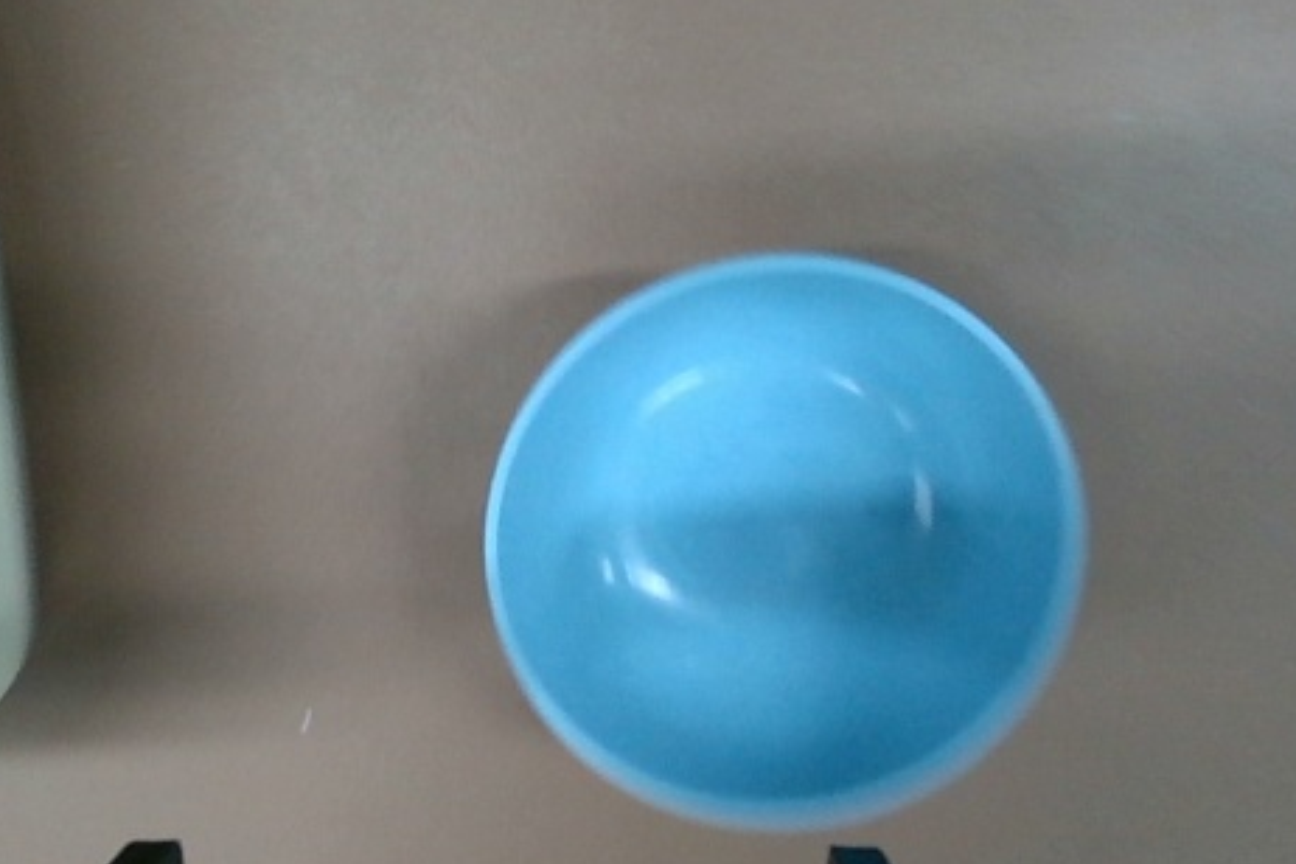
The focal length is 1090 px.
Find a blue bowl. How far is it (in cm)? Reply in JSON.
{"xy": [784, 537], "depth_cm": 29.1}
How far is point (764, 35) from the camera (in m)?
0.266
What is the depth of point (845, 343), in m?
0.266
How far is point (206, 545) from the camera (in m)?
0.304
